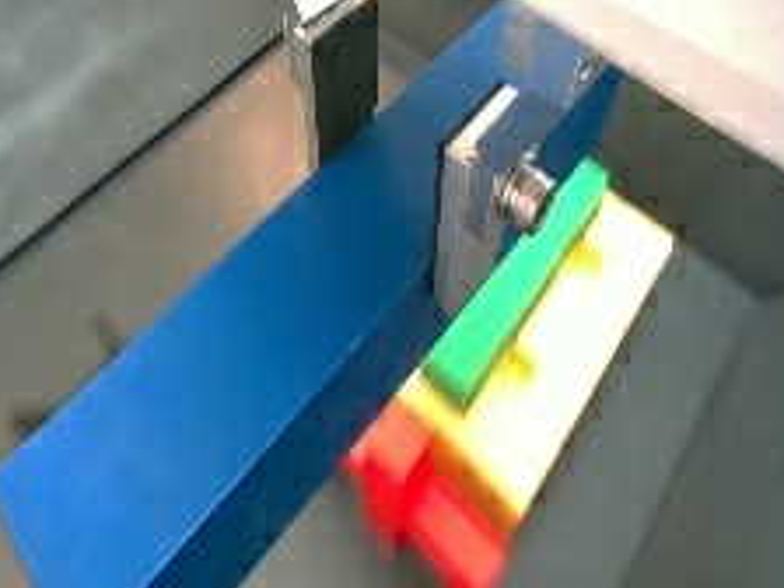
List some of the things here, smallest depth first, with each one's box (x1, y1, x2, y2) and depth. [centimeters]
green block: [424, 158, 609, 410], 36.7 cm
yellow block: [399, 192, 672, 532], 36.9 cm

